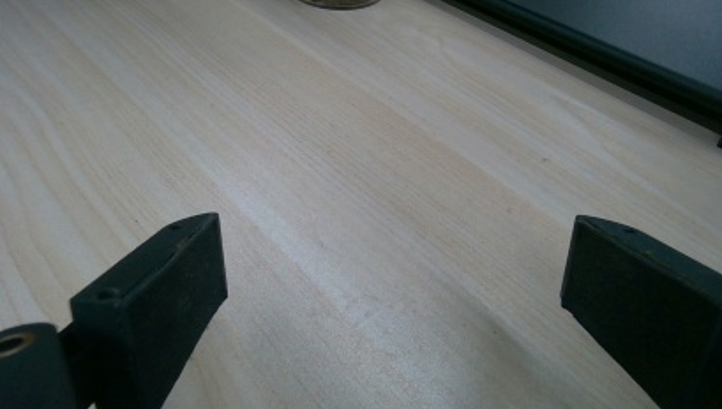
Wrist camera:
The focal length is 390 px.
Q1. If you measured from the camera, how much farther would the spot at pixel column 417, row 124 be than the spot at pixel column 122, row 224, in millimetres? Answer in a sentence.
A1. Depth-wise, the spot at pixel column 417, row 124 exceeds the spot at pixel column 122, row 224 by 41 millimeters.

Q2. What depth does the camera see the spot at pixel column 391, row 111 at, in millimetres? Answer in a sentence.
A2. The camera sees the spot at pixel column 391, row 111 at a depth of 170 millimeters.

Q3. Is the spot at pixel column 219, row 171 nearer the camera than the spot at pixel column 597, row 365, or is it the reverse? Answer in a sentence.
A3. Between the spot at pixel column 219, row 171 and the spot at pixel column 597, row 365, the lens is nearest to the spot at pixel column 597, row 365.

